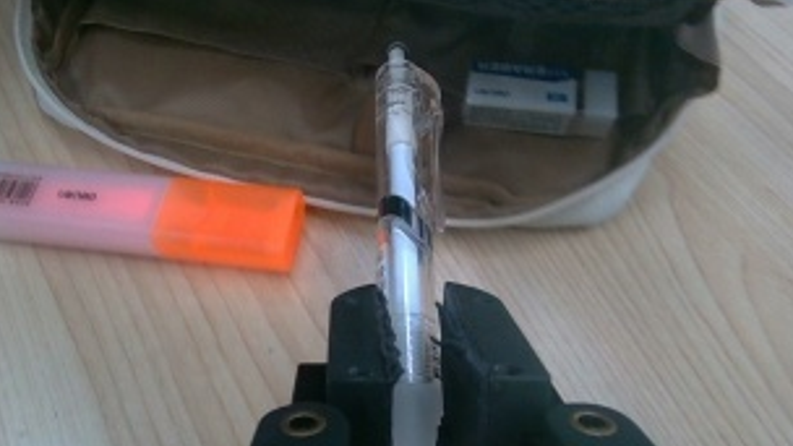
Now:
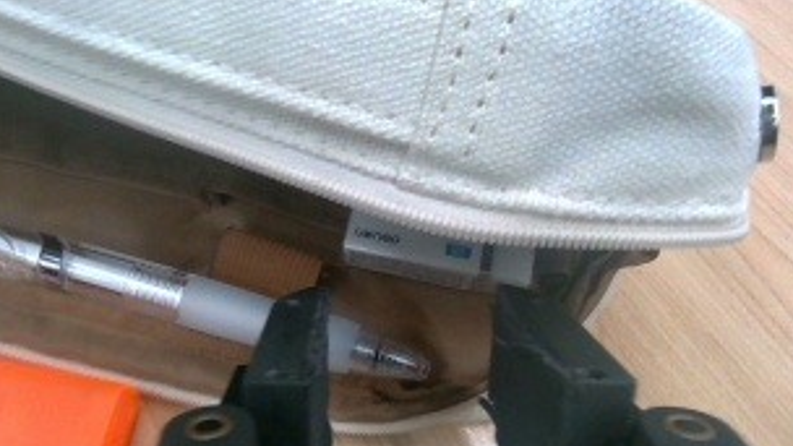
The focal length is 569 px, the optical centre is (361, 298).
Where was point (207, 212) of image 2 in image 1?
[352, 83]
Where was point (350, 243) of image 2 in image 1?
[470, 99]
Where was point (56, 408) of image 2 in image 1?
[252, 207]
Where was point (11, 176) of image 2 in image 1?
[201, 60]
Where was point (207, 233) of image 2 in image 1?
[354, 97]
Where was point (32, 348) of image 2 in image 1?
[226, 176]
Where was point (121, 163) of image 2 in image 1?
[284, 49]
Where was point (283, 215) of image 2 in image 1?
hidden
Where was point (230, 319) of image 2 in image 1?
hidden
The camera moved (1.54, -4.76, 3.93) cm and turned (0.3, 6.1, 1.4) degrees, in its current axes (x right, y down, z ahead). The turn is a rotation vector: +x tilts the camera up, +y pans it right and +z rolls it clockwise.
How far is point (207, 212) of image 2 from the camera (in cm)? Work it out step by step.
In image 1: (352, 83)
Lens distortion: small
Without the rotation = (352, 83) rotated by (-0.3, -6.1, -1.4) degrees = (286, 86)
Disparity in y = 86 - 212 = -126 px
Pixels from centre = 86 - 298 = -212 px
Depth = (focal length * move down - pixels from centre * move ahead) / disparity = (569 * (-4.76) - (-212) * 3.93) / (-126) = (-2708.44 - (-833.16)) / (-126) = -1875.28 / (-126) = 14.9 cm
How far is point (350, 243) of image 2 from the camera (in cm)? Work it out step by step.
In image 1: (470, 99)
Lens distortion: small
Without the rotation = (470, 99) rotated by (-0.3, -6.1, -1.4) degrees = (403, 103)
Disparity in y = 103 - 243 = -140 px
Pixels from centre = 103 - 298 = -195 px
Depth = (focal length * move down - pixels from centre * move ahead) / disparity = (569 * (-4.76) - (-195) * 3.93) / (-140) = (-2708.44 - (-766.35)) / (-140) = -1942.09 / (-140) = 13.9 cm
